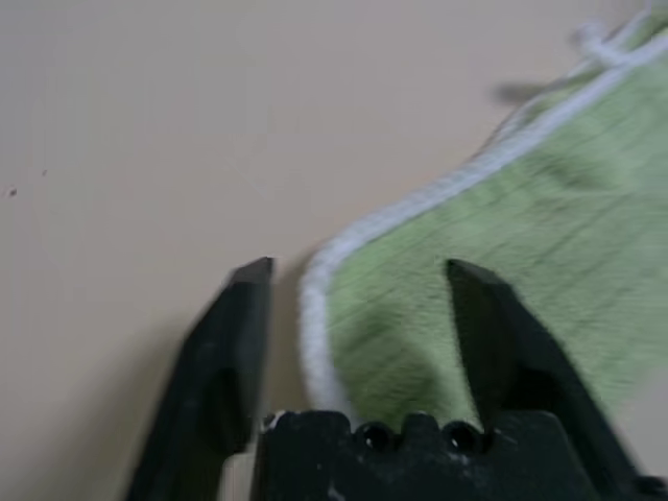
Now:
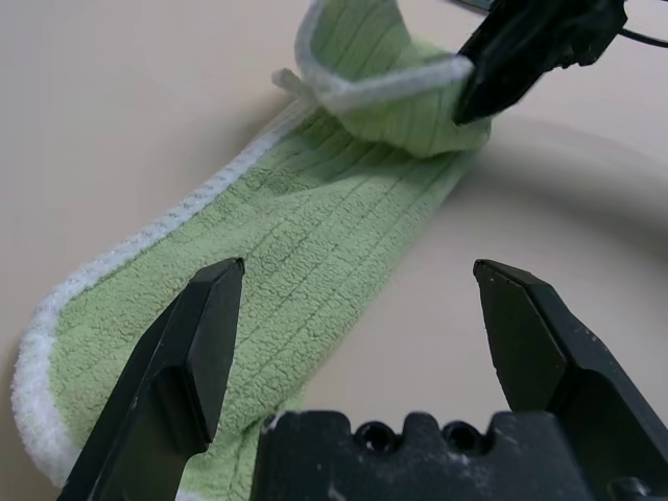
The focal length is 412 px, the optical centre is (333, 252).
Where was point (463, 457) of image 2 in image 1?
on the gripper
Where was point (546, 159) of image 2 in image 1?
out of view
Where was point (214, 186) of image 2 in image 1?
[488, 162]
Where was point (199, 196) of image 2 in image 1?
[471, 171]
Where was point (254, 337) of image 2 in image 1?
hidden
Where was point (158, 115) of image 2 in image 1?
[425, 62]
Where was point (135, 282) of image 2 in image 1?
[400, 255]
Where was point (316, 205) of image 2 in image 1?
[619, 216]
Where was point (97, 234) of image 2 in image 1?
[360, 189]
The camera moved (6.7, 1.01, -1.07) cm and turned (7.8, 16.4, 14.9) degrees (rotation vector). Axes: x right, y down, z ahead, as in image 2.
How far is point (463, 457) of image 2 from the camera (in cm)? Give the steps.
In image 1: it moves with the camera, so can't triangulate
Estimated depth ≈ 5.6 cm
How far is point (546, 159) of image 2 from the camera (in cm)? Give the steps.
In image 1: out of view, so can't triangulate
Estimated depth ≈ 28.2 cm
